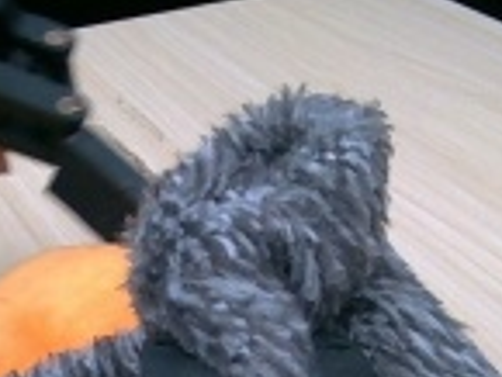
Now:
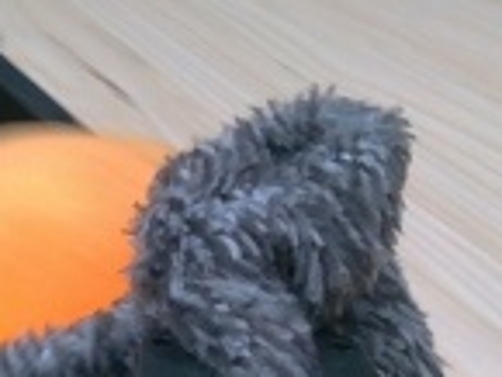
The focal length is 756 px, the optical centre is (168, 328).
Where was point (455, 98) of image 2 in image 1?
[447, 194]
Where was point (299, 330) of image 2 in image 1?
moved
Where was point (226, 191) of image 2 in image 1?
moved
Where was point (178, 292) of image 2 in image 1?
moved
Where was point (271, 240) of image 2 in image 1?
moved
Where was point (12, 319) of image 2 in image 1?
out of view
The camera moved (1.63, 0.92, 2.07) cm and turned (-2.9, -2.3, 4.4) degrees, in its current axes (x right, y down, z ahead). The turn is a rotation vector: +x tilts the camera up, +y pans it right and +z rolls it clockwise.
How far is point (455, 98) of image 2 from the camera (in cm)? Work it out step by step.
In image 1: (447, 194)
Lens distortion: small
With the camera's turn undone = (447, 194) rotated by (2.9, 2.3, -4.4) degrees = (472, 129)
Shift in y = 129 - 98 = 31 px
Pixels from centre = 129 - 328 = -199 px
Depth = (focal length × move down - pixels from centre × move ahead) / shift = (756 × 0.92 - (-199) × 2.07) / 31 = (695.52 - (-411.93)) / 31 = 1107.45 / 31 = 35.7 cm
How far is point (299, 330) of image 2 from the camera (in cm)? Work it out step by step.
In image 1: it moved, so can't triangulate
Depth ≈ 8.9 cm
